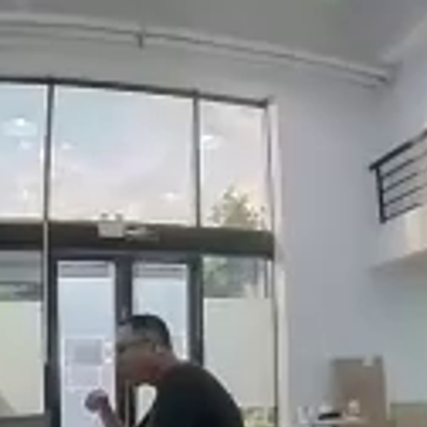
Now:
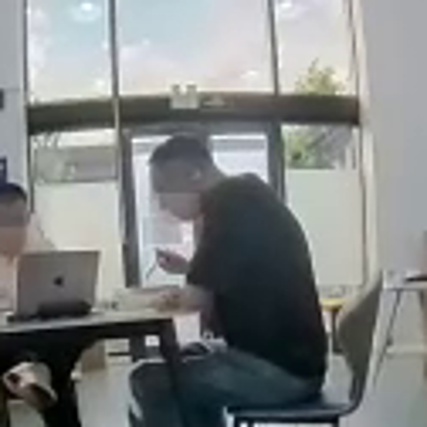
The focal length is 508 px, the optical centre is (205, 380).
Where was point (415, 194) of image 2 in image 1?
[322, 325]
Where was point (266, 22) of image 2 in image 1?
[191, 155]
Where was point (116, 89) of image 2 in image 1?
[47, 213]
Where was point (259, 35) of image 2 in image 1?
[184, 167]
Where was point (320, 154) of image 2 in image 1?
[236, 283]
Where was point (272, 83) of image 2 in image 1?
[194, 214]
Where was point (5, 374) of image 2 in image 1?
out of view
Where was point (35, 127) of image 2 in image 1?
out of view
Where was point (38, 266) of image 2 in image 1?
out of view
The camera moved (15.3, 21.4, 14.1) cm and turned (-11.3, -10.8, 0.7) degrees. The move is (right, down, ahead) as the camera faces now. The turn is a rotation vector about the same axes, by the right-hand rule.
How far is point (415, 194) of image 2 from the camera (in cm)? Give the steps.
In image 1: (322, 325)
Lens distortion: too large to triangulate
Estimated depth ~ 494.2 cm
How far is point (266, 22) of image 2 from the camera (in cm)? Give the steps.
In image 1: (191, 155)
Lens distortion: too large to triangulate
Estimated depth ~ 478.5 cm
